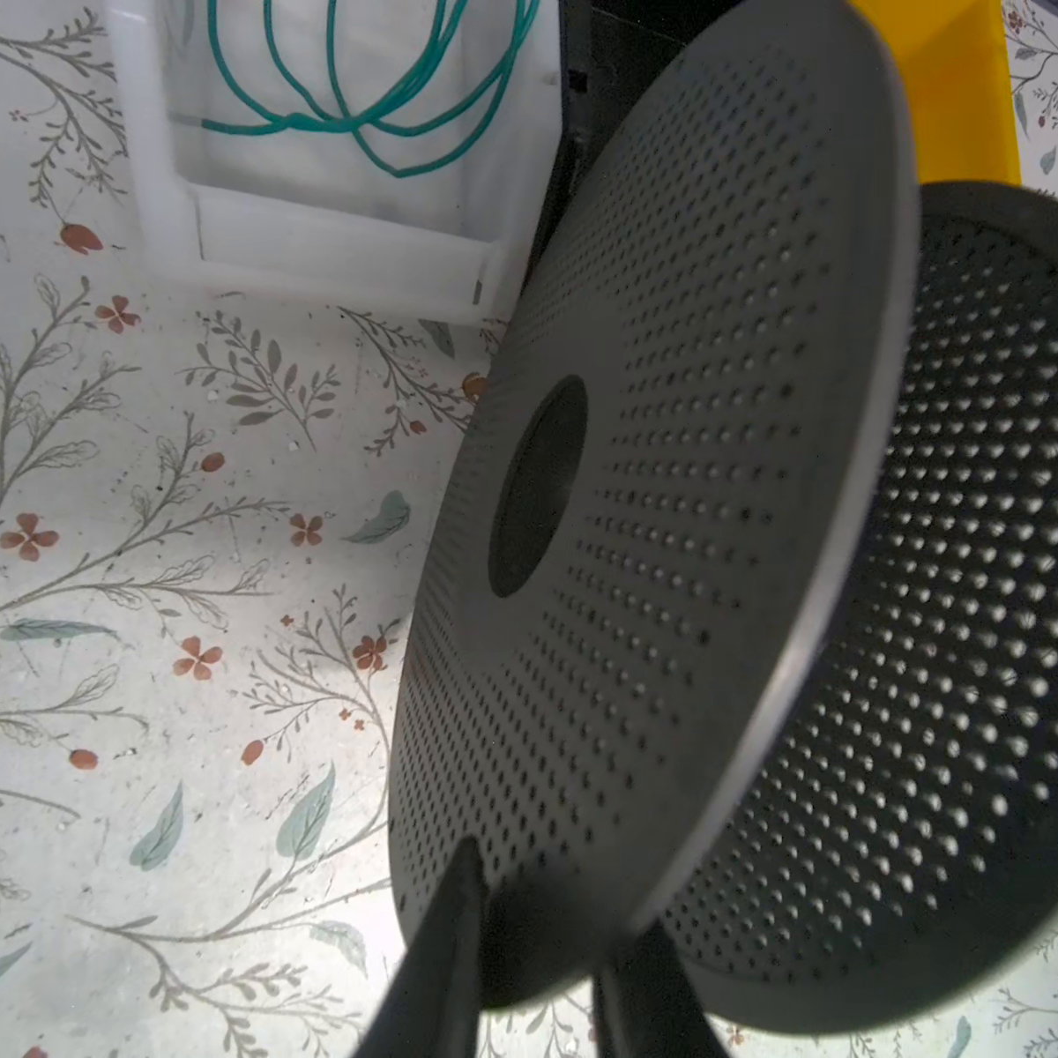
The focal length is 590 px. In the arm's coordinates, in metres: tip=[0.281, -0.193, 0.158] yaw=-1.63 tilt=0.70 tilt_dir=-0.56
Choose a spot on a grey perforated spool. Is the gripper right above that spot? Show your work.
Grey perforated spool: pixel (926, 821)
Spot straight below the gripper: (530, 873)
Error right in the image ≈ 0.067 m
Error up in the image ≈ 0.005 m
Image right, in the arm's axes = (cos(yaw), sin(yaw)) = (cos(-1.63), sin(-1.63)) = (-0.059, -0.998)
Image up, in the arm's axes = (-sin(yaw), cos(yaw)) = (0.998, -0.059)
Move = error right × image right + error up × image up = 0.067 × (-0.059, -0.998) + 0.005 × (0.998, -0.059) = (0.001, -0.067) m
Goal = tip + move = (0.281, -0.193) + (0.001, -0.067) = (0.282, -0.260) m
Distance to move = √(0.001² + (-0.067)²) = 0.067 m
Lined up (within 0.02 m)? 0.067 ≥ 0.02, so no
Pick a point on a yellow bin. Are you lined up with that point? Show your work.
Yellow bin: pixel (943, 38)
Spot straight below the gripper: (530, 873)
Error right in the image ≈ 0.263 m
Error up in the image ≈ 0.316 m
Image right, in the arm's axes = (cos(yaw), sin(yaw)) = (cos(-1.63), sin(-1.63)) = (-0.059, -0.998)
Image up, in the arm's axes = (-sin(yaw), cos(yaw)) = (0.998, -0.059)
Move = error right × image right + error up × image up = 0.263 × (-0.059, -0.998) + 0.316 × (0.998, -0.059) = (0.300, -0.281) m
Goal = tip + move = (0.281, -0.193) + (0.300, -0.281) = (0.581, -0.474) m
Distance to move = √(0.300² + (-0.281)²) = 0.411 m
Lined up (within 0.02 m)? 0.411 ≥ 0.02, so no
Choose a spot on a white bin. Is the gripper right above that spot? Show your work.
White bin: pixel (279, 214)
Spot straight below the gripper: (530, 873)
Error right in the image ≈ -0.045 m
Error up in the image ≈ 0.156 m
Image right, in the arm's axes = (cos(yaw), sin(yaw)) = (cos(-1.63), sin(-1.63)) = (-0.059, -0.998)
Image up, in the arm's axes = (-sin(yaw), cos(yaw)) = (0.998, -0.059)
Move = error right × image right + error up × image up = -0.045 × (-0.059, -0.998) + 0.156 × (0.998, -0.059) = (0.158, 0.036) m
Goal = tip + move = (0.281, -0.193) + (0.158, 0.036) = (0.439, -0.157) m
Distance to move = √(0.158² + 0.036²) = 0.162 m
Lined up (within 0.02 m)? 0.162 ≥ 0.02, so no
